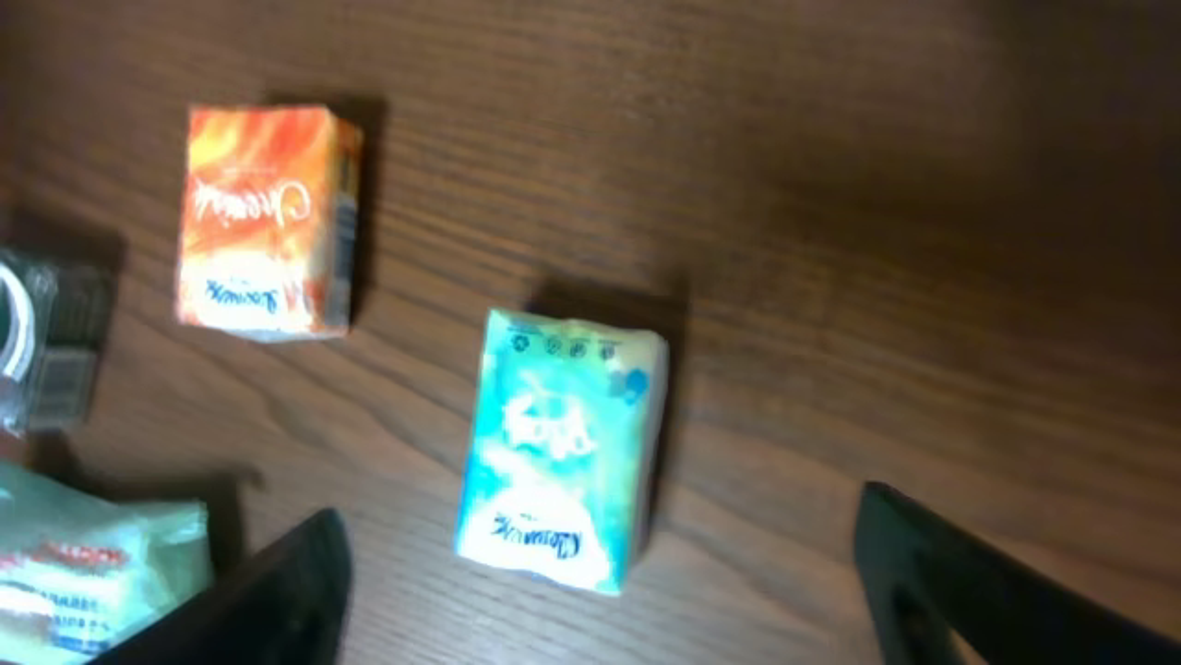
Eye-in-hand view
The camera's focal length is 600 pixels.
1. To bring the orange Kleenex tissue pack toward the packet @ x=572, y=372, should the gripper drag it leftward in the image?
no
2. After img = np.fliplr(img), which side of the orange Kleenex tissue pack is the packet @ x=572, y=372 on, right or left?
left
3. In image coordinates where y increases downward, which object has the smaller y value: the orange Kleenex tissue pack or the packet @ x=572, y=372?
the orange Kleenex tissue pack
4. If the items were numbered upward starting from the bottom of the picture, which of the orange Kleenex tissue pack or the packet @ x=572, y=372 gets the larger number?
the orange Kleenex tissue pack
